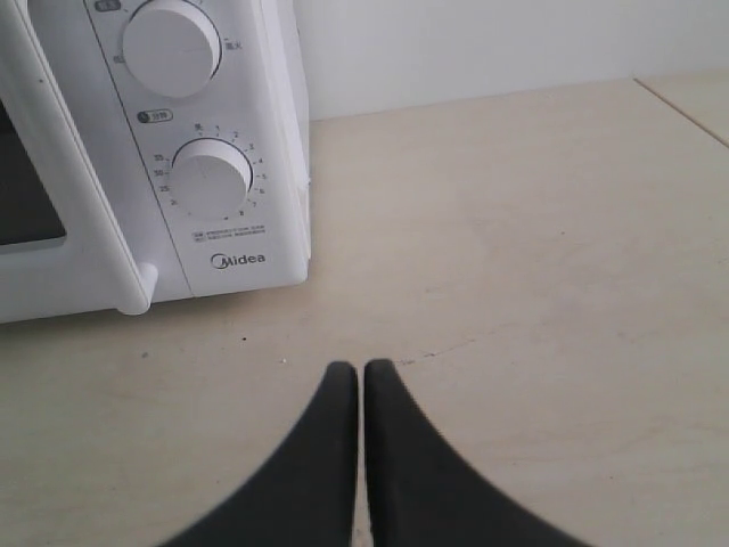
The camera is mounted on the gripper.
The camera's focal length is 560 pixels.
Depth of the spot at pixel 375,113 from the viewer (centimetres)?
64.9 cm
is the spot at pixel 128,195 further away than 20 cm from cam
yes
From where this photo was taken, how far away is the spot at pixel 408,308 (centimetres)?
37.7 cm
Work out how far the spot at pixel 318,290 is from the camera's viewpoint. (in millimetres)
403 mm
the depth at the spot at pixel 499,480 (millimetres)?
273 mm
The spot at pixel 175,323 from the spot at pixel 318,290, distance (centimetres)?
10.1 cm
